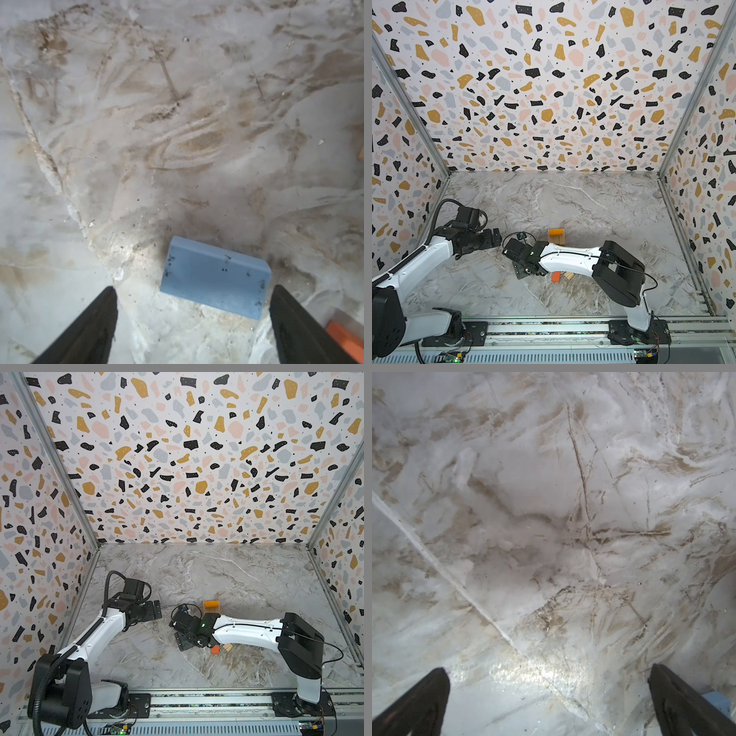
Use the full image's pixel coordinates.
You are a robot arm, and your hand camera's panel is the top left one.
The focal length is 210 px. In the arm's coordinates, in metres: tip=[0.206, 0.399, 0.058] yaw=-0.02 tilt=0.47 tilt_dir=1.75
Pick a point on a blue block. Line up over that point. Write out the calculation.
Blue block: at (214, 277)
Spot straight below the gripper: (196, 274)
Gap right in the image ≈ 0.011 m
Gap up in the image ≈ -0.002 m
Image right, in the arm's axes = (cos(yaw), sin(yaw)) = (cos(-0.02), sin(-0.02)) = (1.000, -0.020)
Image up, in the arm's axes = (-sin(yaw), cos(yaw)) = (0.020, 1.000)
Move = gap right · image right + gap up · image up = 0.011 · (1.000, -0.020) + (-0.002) · (0.020, 1.000) = (0.011, -0.002) m
Target = tip + move = (0.206, 0.399) + (0.011, -0.002) = (0.217, 0.397) m
Length of the move = √(0.011² + (-0.002)²) = 0.011 m
Lined up before moving (within 0.02 m)? 0.011 < 0.02, so yes
